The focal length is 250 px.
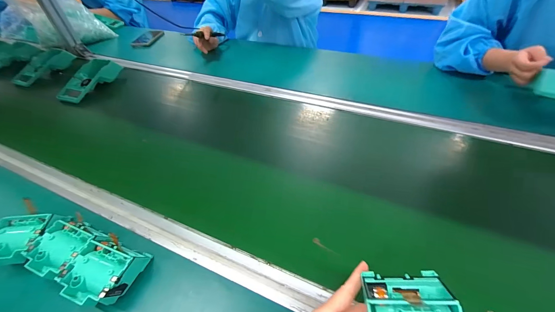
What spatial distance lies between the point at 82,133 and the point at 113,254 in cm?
67.6

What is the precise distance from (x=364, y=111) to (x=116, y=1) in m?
1.352

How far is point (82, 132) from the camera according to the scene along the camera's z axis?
81.9 cm

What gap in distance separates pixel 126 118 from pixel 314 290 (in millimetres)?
985

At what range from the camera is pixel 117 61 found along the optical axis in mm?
755

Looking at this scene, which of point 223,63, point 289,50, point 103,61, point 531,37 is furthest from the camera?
point 289,50

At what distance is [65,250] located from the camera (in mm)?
335

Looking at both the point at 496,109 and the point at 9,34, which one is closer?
the point at 496,109

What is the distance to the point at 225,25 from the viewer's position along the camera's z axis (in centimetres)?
102.0

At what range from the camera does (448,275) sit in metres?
0.686

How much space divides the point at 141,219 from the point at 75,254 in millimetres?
91

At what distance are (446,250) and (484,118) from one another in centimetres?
39.0

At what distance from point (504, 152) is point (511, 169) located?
0.148ft

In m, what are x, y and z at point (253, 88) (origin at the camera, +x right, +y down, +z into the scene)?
(-0.067, -0.187, 0.689)

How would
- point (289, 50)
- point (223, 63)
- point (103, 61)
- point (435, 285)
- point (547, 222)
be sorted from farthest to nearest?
1. point (289, 50)
2. point (223, 63)
3. point (103, 61)
4. point (547, 222)
5. point (435, 285)

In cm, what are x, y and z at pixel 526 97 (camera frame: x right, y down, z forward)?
(61.0, -14.3, 60.7)

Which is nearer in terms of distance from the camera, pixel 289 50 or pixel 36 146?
pixel 36 146

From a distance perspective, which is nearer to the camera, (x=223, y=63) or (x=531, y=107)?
(x=531, y=107)

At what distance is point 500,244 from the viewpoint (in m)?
0.618

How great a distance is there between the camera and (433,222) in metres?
0.747

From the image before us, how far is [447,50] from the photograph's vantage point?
0.700 m

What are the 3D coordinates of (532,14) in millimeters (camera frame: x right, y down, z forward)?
(606, -337, 589)

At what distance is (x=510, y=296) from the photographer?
58.0cm
